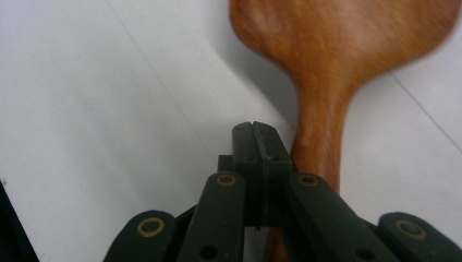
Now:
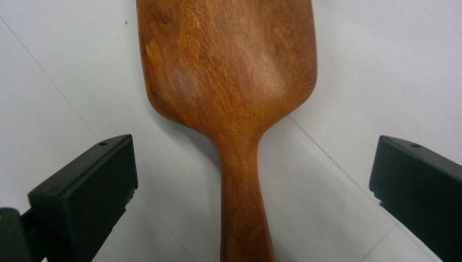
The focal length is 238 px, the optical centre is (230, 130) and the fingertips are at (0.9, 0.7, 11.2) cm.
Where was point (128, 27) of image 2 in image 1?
out of view
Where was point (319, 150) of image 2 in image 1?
[426, 116]
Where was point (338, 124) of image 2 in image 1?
[457, 88]
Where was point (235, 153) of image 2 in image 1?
[325, 101]
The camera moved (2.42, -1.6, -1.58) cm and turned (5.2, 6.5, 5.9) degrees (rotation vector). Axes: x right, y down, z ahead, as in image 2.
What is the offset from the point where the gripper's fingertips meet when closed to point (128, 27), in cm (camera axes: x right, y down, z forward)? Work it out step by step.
In image 1: out of view, so can't triangulate
Estimated depth ≈ 15.4 cm
Right of the camera = (x - centre x) · depth / focal length = (128 - 230) · 15.4 / 238 = -6.6 cm
Down from the camera = (y - centre y) · depth / focal length = (27 - 130) · 15.4 / 238 = -6.7 cm
From the fingertips = (right, down, depth) - fingertips = (-6.6, -6.7, 15.4) - (0.9, 0.7, 11.2) = (-7.5, -7.4, 4.2) cm
Between the fingers? no
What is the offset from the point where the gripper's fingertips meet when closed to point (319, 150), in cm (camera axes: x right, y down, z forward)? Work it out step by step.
In image 1: (426, 116)
Lens distortion: small
Corrected for the turn = (426, 116) rotated by (-5.2, -6.5, -5.9) degrees = (383, 121)
Disparity in x = 383 - 319 = 64 px
Pixels from centre = 383 - 230 = 153 px
Depth = (focal length · move right - pixels from centre · move ahead) / disparity = (238 · 2.42 - 153 · (-1.58)) / 64 = (575.96 - (-241.74)) / 64 = 817.7 / 64 = 12.8 cm
Right of the camera = (x - centre x) · depth / focal length = (319 - 230) · 12.8 / 238 = 4.8 cm
Down from the camera = (y - centre y) · depth / focal length = (150 - 130) · 12.8 / 238 = 1.1 cm
From the fingertips = (right, down, depth) - fingertips = (4.8, 1.1, 12.8) - (0.9, 0.7, 11.2) = (3.9, 0.4, 1.6) cm
Between the fingers? maybe
